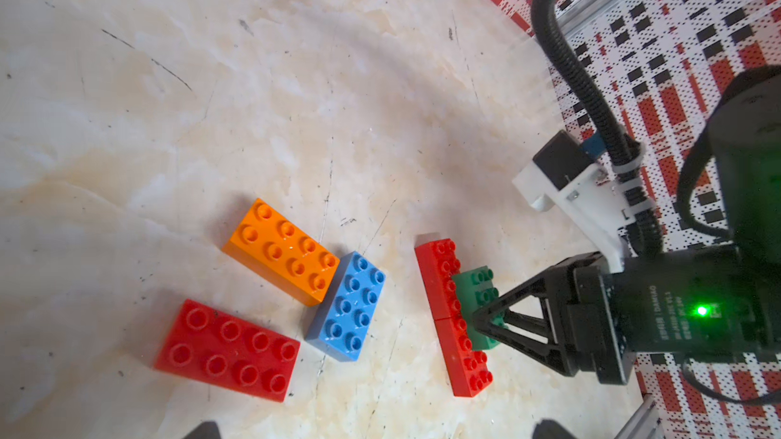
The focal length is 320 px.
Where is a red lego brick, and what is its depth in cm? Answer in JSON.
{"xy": [220, 351], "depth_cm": 15.8}
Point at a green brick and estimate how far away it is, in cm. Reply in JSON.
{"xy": [477, 291], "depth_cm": 27.4}
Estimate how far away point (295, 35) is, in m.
0.264
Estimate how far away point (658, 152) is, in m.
0.602
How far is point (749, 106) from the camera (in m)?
0.137
